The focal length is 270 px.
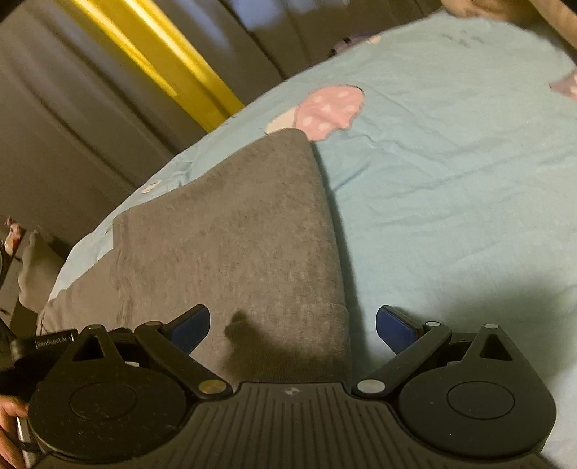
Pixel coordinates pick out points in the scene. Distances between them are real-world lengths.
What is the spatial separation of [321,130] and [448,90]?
5.84 inches

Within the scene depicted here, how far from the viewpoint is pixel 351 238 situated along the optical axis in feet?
0.62

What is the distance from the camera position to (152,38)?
2.307ft

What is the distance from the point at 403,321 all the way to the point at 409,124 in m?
0.19

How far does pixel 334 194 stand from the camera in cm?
22.0

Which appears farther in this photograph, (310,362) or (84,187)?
(84,187)

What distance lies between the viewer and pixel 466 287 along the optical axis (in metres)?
0.13

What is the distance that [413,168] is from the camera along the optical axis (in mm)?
190

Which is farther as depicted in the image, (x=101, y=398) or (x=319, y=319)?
(x=319, y=319)

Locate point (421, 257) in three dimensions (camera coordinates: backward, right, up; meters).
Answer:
(-0.156, 0.080, -0.007)

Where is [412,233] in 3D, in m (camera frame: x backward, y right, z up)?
(-0.165, 0.077, 0.009)

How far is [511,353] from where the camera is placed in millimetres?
60

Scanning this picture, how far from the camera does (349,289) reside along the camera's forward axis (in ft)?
0.56

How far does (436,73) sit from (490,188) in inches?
7.34

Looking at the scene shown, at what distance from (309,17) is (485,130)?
103.9 centimetres

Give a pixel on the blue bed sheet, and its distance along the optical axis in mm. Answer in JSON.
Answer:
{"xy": [450, 162], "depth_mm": 174}

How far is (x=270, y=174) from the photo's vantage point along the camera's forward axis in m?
0.23

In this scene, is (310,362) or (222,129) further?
(222,129)
